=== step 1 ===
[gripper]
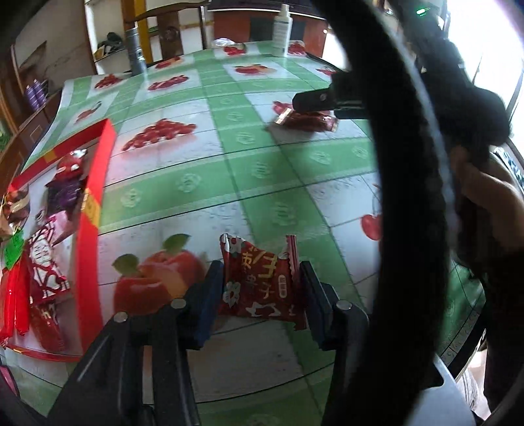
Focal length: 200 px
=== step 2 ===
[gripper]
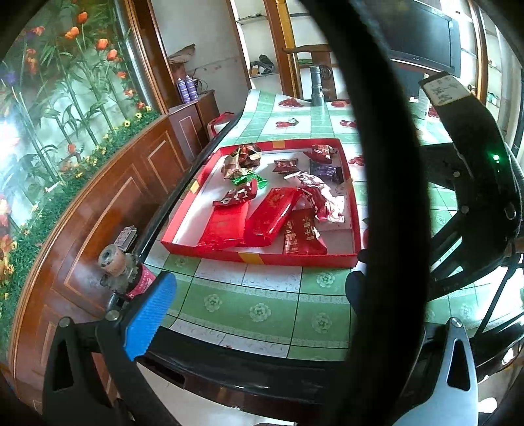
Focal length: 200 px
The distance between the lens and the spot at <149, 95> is 1058 millimetres.
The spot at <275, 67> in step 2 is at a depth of 1275 millimetres.
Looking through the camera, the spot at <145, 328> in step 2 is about 69 millimetres away.
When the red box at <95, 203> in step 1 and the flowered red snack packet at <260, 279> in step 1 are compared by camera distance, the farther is the red box.
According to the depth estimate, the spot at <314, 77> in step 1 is 350 millimetres from the camera.
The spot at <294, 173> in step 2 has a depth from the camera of 317 millimetres.
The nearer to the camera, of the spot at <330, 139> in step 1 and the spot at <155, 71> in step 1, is the spot at <330, 139> in step 1.
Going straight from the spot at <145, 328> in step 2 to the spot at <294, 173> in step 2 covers 295 millimetres.
